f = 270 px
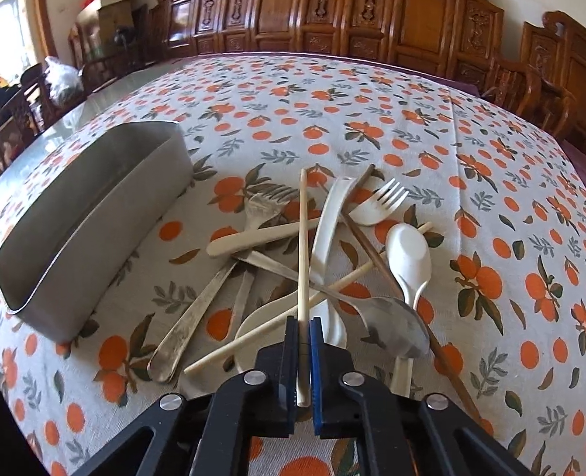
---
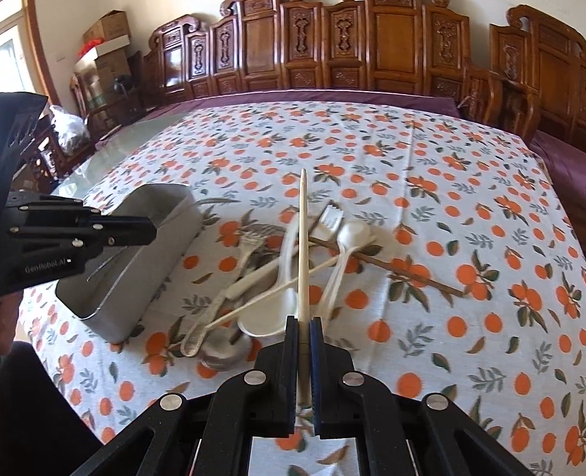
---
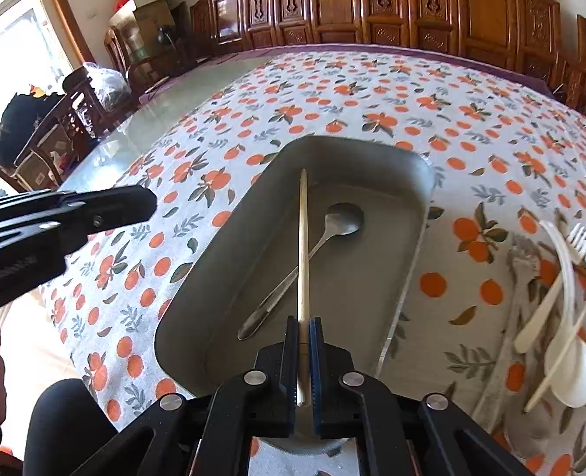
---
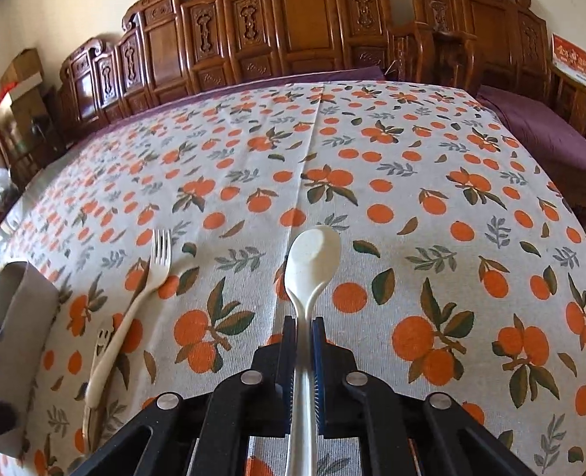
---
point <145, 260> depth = 21cm
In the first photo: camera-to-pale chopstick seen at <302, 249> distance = 15cm
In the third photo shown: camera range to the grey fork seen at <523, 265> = 14cm
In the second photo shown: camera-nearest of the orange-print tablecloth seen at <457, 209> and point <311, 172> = the orange-print tablecloth seen at <457, 209>
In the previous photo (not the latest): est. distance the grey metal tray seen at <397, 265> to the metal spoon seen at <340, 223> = 6cm
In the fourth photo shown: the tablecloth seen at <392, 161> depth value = 25cm
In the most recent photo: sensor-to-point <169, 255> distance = 21cm
